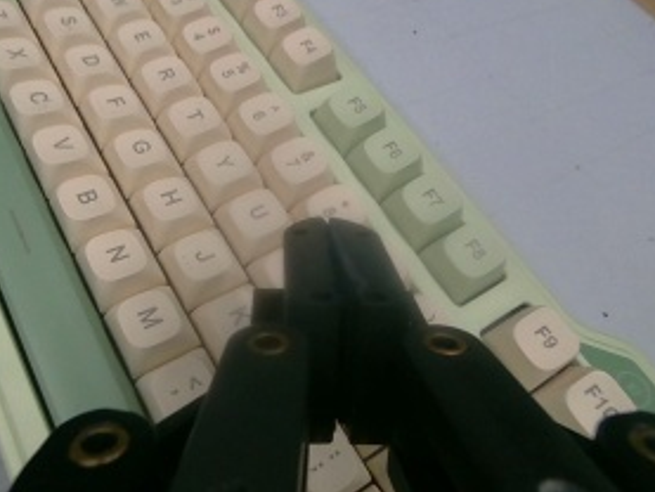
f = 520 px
What is the distance between the camera and the green space bar at <8, 249>? A rough figure will do. Answer: roughly 5 in
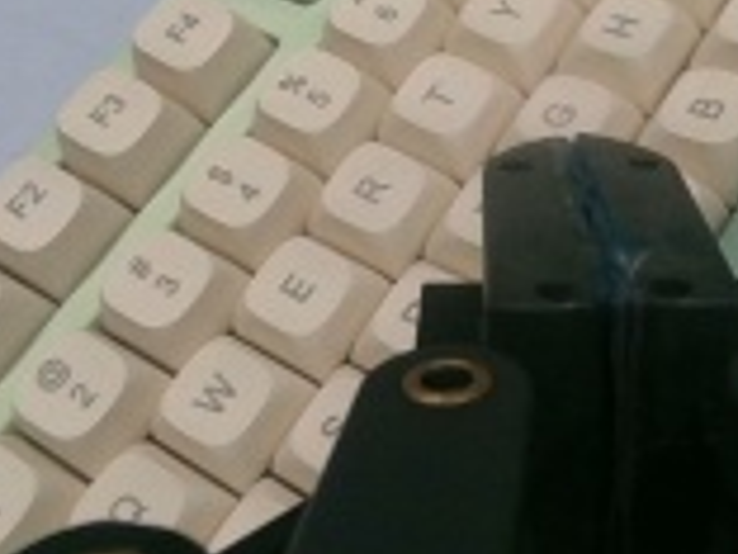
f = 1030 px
What is the distance between the camera and the keyboard at <224, 101>? A rough figure will do. Answer: roughly 7 in
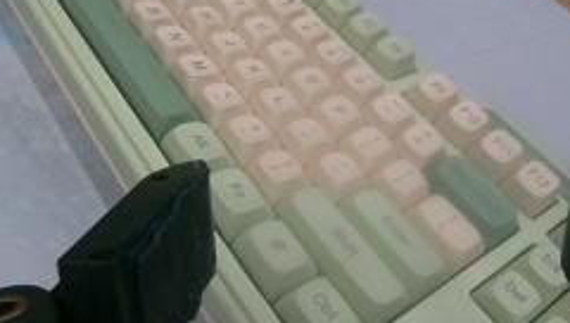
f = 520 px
What is the distance between the camera and the keyboard at <238, 48>? A rough figure will do. Answer: roughly 9 in
